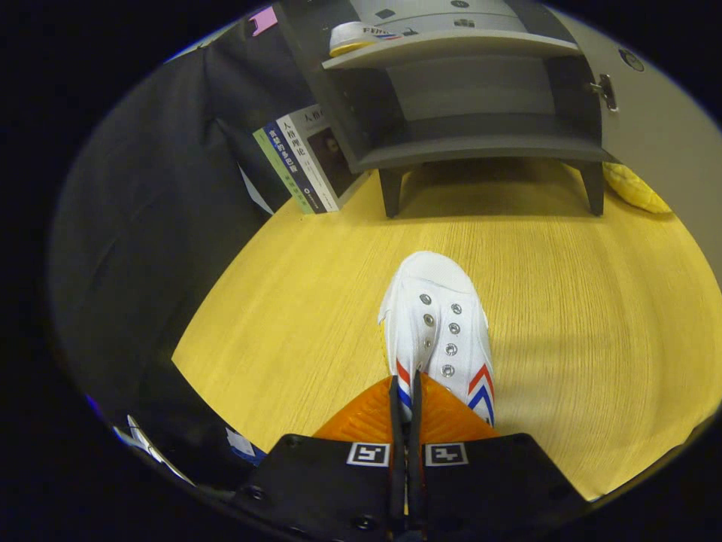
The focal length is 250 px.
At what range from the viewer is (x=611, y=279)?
0.502ft

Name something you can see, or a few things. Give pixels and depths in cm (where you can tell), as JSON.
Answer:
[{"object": "yellow wood-grain counter", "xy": [585, 324], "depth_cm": 14.8}, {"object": "white canvas sneaker", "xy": [435, 331]}, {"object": "small grey shoe cabinet", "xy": [479, 147], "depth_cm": 20.7}]

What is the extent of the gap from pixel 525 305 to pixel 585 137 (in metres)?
0.265

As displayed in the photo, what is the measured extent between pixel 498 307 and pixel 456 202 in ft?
0.639

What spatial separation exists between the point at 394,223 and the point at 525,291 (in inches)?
8.28

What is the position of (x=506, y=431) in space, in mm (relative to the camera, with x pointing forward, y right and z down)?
(128, 106, 146)

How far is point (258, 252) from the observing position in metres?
0.479

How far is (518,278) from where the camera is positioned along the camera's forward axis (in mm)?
211

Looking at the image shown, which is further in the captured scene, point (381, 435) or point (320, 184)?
point (320, 184)

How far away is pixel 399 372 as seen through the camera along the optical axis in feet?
0.414

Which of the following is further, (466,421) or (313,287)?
(313,287)

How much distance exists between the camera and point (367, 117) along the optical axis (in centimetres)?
30.6

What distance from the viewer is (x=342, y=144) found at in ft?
0.912

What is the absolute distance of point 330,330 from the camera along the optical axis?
0.891 feet

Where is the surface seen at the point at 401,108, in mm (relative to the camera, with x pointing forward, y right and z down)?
(403, 62, -391)

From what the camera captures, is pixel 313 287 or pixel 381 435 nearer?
pixel 381 435

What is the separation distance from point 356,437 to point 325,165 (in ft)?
1.436

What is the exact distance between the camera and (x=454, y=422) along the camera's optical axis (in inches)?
3.19
